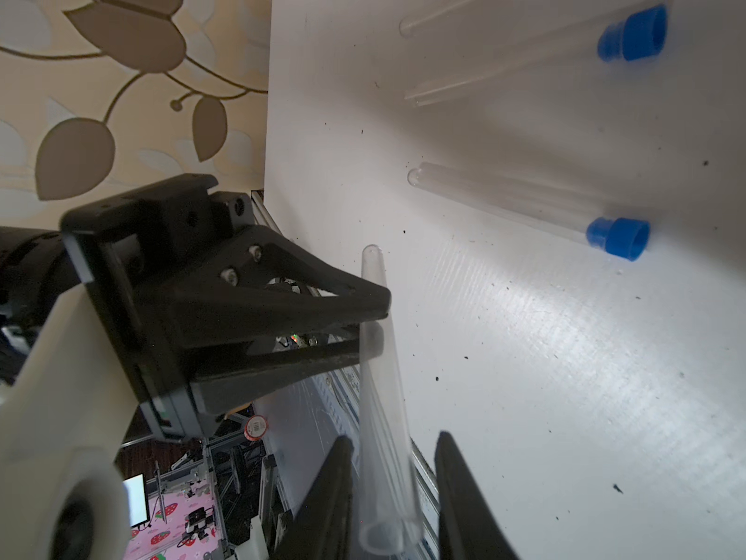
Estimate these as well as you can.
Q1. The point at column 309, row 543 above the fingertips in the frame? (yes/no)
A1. No

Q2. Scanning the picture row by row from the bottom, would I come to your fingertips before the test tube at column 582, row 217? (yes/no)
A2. Yes

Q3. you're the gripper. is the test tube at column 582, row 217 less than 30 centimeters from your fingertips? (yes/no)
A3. Yes

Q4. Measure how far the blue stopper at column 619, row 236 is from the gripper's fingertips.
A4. 12.6 centimeters

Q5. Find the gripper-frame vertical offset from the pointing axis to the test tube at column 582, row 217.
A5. Up 4.2 centimeters

